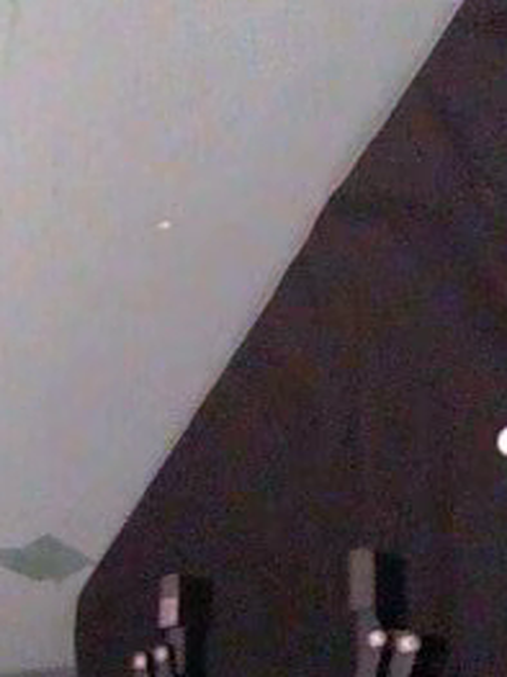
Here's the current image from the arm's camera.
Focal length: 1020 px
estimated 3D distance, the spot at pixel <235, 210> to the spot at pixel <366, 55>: 9.8 centimeters
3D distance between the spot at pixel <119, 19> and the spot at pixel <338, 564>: 26.1 centimeters
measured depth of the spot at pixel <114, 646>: 71.7 centimeters
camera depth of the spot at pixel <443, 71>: 45.4 centimeters
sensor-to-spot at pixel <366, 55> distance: 46.8 centimeters
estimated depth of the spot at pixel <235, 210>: 51.8 centimeters
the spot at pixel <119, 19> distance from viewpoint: 42.4 centimeters
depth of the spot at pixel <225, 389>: 60.1 centimeters
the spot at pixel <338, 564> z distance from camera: 48.6 centimeters
